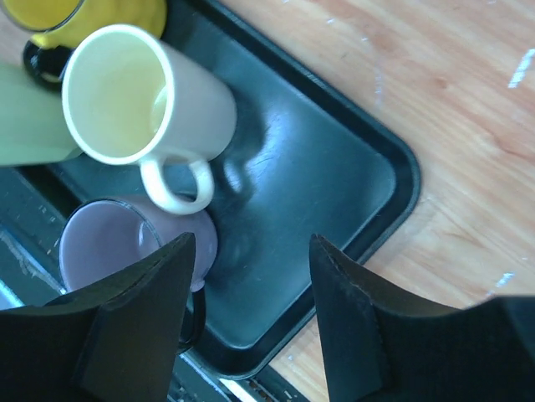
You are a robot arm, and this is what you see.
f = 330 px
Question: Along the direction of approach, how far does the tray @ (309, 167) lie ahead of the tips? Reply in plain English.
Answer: The tray: 4.1 inches.

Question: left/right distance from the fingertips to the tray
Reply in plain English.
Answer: 1.6 inches to the right, more or less.

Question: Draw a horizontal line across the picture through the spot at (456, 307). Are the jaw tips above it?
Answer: Yes.

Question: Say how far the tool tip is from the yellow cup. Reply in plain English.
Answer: 9.2 inches from the fingertips.

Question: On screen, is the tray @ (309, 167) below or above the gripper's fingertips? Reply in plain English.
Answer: The tray @ (309, 167) appears above the gripper's fingertips in the frame.

